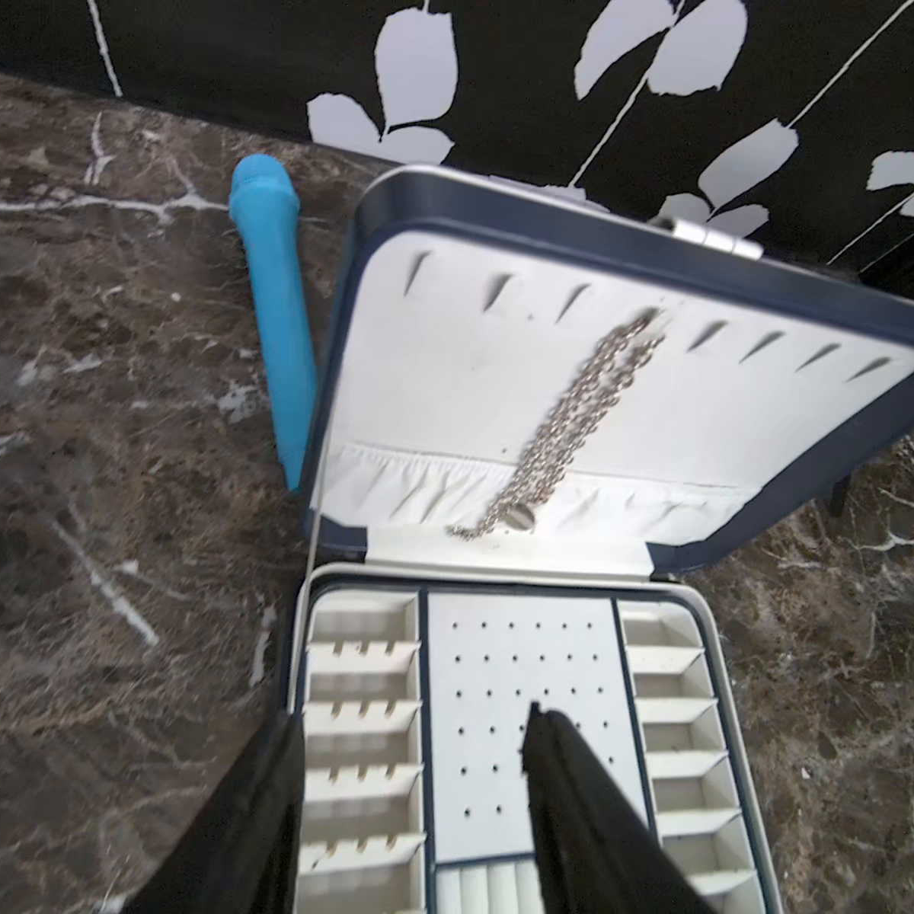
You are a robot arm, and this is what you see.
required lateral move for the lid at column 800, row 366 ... right
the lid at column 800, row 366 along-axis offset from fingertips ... 13 centimeters
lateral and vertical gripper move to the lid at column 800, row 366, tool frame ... 15 centimeters right, 2 centimeters up
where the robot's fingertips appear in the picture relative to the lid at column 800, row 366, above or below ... below
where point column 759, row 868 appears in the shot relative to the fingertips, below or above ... below
